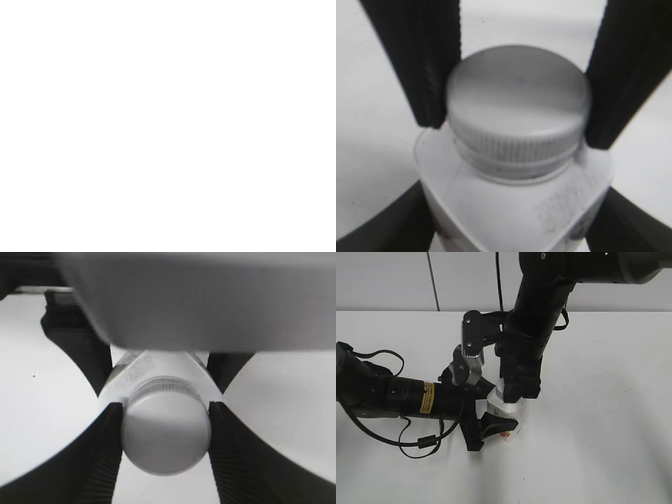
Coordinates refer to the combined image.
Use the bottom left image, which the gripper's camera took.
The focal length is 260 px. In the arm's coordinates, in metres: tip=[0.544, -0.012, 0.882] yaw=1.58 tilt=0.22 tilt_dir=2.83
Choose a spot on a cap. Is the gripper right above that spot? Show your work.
Cap: pixel (165, 433)
Where the gripper would land: (166, 422)
Offset right in the image ≈ -0.002 m
Offset up in the image ≈ 0.001 m
Image right, in the arm's axes = (cos(yaw), sin(yaw)) = (cos(1.58), sin(1.58)) = (-0.009, 1.000)
Image up, in the arm's axes = (-sin(yaw), cos(yaw)) = (-1.000, -0.009)
Move = offset right × image right + offset up × image up = -0.002 × (-0.009, 1.000) + 0.001 × (-1.000, -0.009) = (-0.001, -0.002) m
New position = tip + move = (0.544, -0.012) + (-0.001, -0.002) = (0.543, -0.014) m
Length of the move = √((-0.001)² + (-0.002)²) = 0.002 m
Lined up (within 0.02 m)? 0.002 < 0.02, so yes
